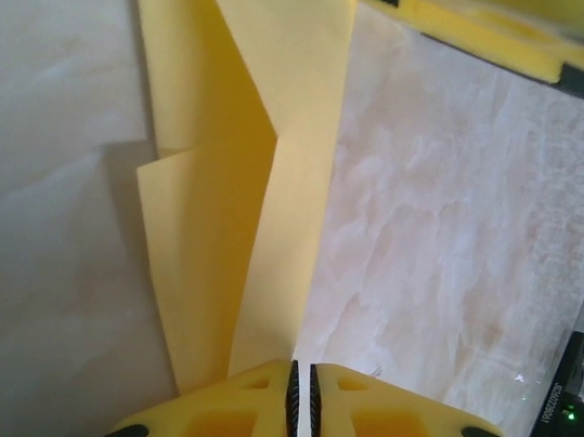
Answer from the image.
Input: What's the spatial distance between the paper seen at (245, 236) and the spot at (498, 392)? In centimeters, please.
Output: Around 22.3 cm
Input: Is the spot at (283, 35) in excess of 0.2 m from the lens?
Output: No
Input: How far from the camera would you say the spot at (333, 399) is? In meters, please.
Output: Around 0.071 m
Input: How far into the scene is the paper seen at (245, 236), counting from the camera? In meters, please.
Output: Around 0.083 m
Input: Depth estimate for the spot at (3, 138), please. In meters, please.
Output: Around 0.056 m
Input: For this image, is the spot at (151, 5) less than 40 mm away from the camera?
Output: No
